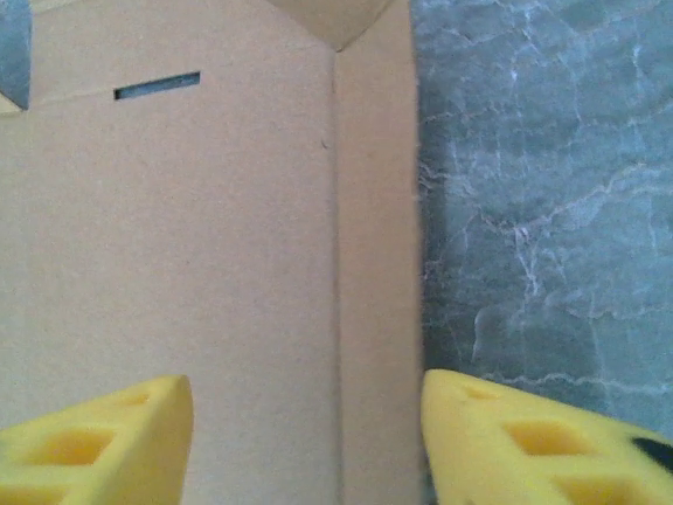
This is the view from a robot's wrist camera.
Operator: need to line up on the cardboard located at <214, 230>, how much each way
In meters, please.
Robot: left 0.031 and up 0.001
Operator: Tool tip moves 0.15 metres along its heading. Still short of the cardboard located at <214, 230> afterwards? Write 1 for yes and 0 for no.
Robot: 0
